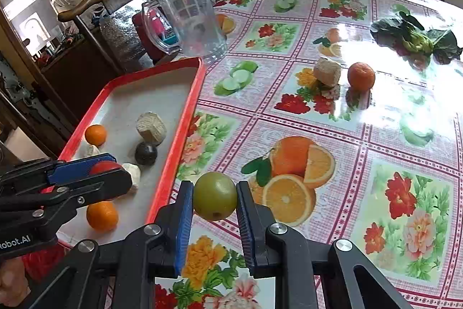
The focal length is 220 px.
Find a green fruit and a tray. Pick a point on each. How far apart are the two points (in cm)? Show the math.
Green fruit: pixel (214, 191), depth: about 10.8 cm
Tray: pixel (166, 89), depth: about 34.7 cm
Difference in the image plane: about 12.2 cm
Depth difference = 34.7 - 10.8 = 23.9 cm
Straight-line distance = sqrt(difference in the image plane^2 + depth difference^2) = sqrt(12.2^2 + 23.9^2) = 26.8 cm
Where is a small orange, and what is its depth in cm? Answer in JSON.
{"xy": [102, 216], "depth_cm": 18.5}
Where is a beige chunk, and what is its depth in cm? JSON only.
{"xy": [150, 125], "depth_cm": 25.5}
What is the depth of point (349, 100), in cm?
21.7
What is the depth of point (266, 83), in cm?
28.2
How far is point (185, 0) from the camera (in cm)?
29.5
